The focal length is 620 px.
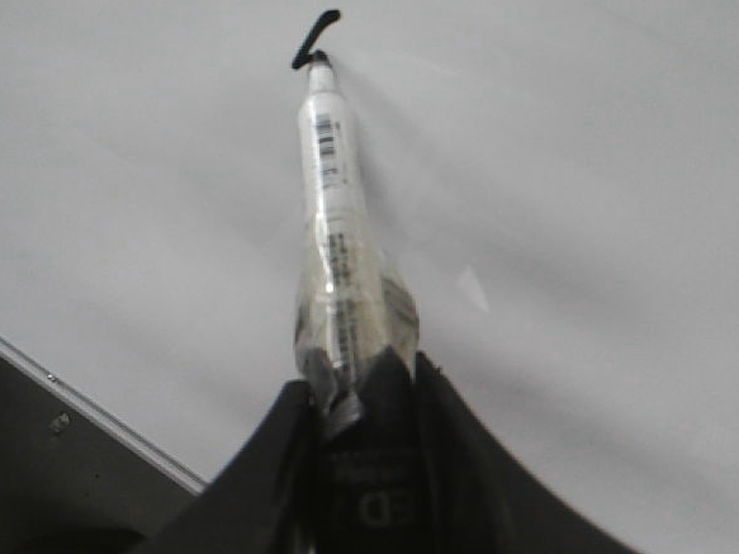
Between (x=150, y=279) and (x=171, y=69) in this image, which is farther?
(x=150, y=279)

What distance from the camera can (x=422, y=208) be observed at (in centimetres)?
20.7

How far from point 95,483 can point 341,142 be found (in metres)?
1.011

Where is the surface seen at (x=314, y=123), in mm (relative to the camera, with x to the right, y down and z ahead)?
(-11, -32, 128)

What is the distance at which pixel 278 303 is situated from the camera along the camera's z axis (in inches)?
9.62

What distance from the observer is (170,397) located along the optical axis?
0.319m

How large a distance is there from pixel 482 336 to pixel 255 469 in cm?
13.2

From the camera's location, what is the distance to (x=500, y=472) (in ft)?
0.280

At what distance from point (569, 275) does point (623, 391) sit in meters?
0.040

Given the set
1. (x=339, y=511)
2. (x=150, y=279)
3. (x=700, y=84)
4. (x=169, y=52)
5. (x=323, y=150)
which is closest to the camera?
(x=339, y=511)

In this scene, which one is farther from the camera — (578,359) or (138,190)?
(138,190)

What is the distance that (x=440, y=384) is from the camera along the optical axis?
113 millimetres

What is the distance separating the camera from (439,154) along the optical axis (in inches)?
7.89

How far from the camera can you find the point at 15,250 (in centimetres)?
31.1

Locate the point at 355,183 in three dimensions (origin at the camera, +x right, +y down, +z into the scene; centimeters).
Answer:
(-0.3, -1.9, 12.5)

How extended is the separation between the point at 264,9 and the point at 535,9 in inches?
3.59

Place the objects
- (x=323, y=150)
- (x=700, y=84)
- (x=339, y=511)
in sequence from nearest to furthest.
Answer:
(x=339, y=511), (x=323, y=150), (x=700, y=84)

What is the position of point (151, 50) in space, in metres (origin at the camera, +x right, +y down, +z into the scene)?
(-0.080, -0.084, 0.227)

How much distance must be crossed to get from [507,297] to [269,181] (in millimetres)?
96

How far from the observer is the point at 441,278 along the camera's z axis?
20.9 centimetres

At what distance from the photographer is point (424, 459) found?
8.5cm

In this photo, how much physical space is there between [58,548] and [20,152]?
78.9 centimetres

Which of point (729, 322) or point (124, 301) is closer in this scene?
point (729, 322)
